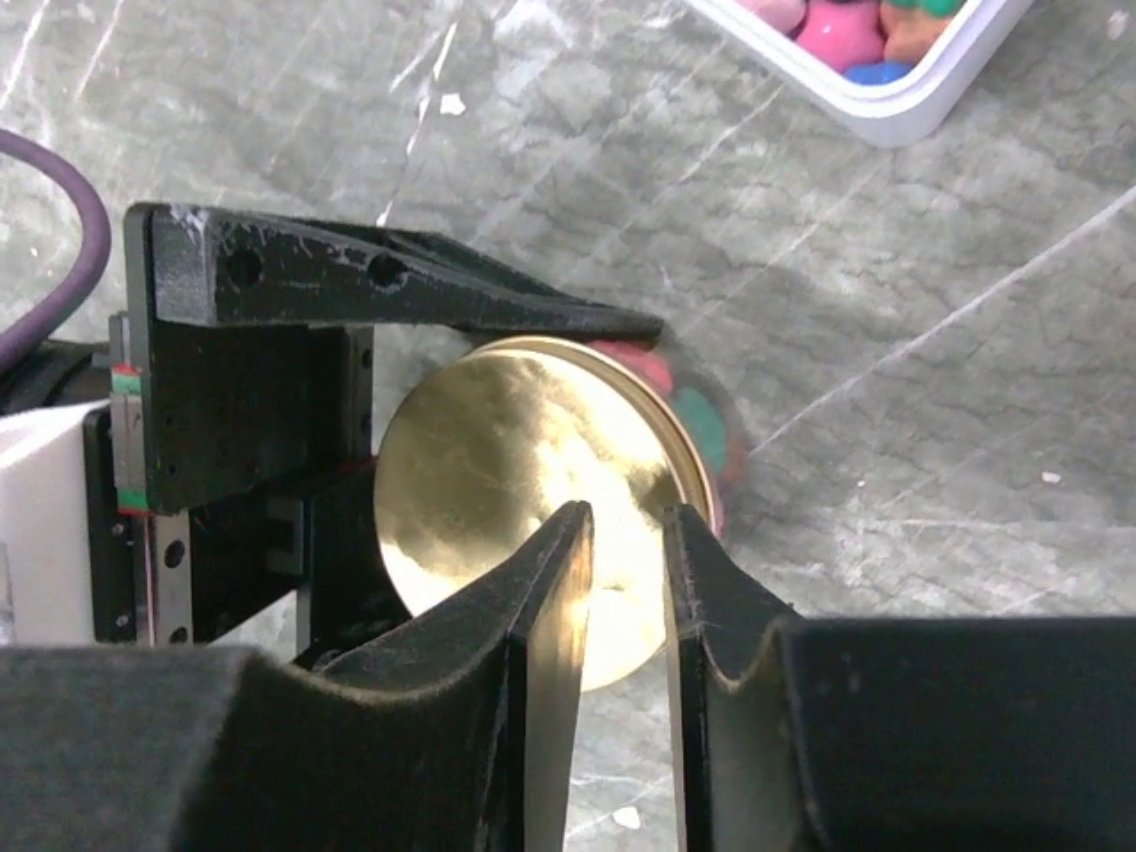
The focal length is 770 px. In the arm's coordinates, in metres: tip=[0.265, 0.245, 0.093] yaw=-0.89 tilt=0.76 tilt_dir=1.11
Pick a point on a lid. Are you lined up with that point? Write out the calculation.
Lid: at (535, 480)
Where the gripper would land if it went straight down: (743, 434)
Gap right in the picture ≈ -0.027 m
Gap up in the picture ≈ 0.001 m
Picture right, in the arm's axes = (cos(yaw), sin(yaw)) = (cos(-0.89), sin(-0.89)) = (0.629, -0.777)
Picture up, in the arm's axes = (-sin(yaw), cos(yaw)) = (0.777, 0.629)
Move = gap right * picture right + gap up * picture up = -0.027 * (0.629, -0.777) + 0.001 * (0.777, 0.629) = (-0.016, 0.022) m
Goal = tip + move = (0.265, 0.245) + (-0.016, 0.022) = (0.249, 0.267) m
Length of the move = sqrt((-0.016)^2 + 0.022^2) = 0.027 m
Lined up (within 0.02 m)? 0.027 >= 0.02, so no
